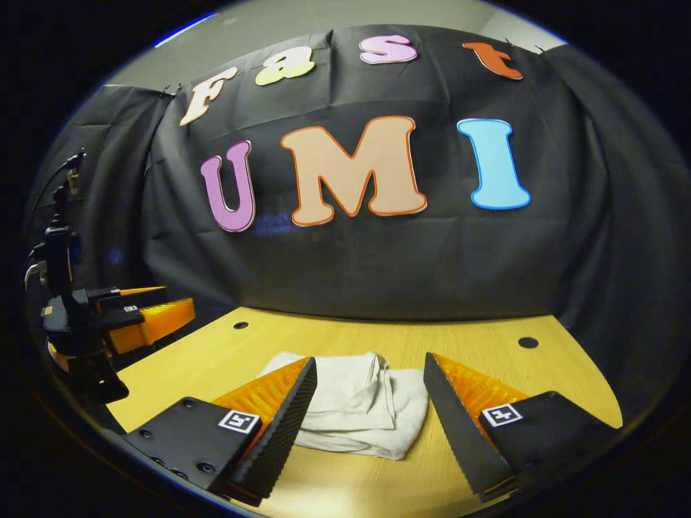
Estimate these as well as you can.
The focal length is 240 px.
Between the spot at <361, 208> and the trousers at <358, 406>, the greater distance from the camera belongs to the spot at <361, 208>.
The spot at <533, 259> is farther from the camera than the spot at <235, 414> by 400 mm.
The estimated depth of the spot at <265, 273> from the camera is 750 mm.
Along the camera's viewing axis, the spot at <389, 217> is 579 mm out.
The z-distance from the camera to the spot at <390, 267> is 614 mm.
Between the spot at <265, 273> and the spot at <235, 414>, the distance is 718 mm.
The range from the camera to the spot at <401, 207> is 562 mm.
As the crow flies, the trousers at <358, 406> to the spot at <361, 208> is 513 mm.
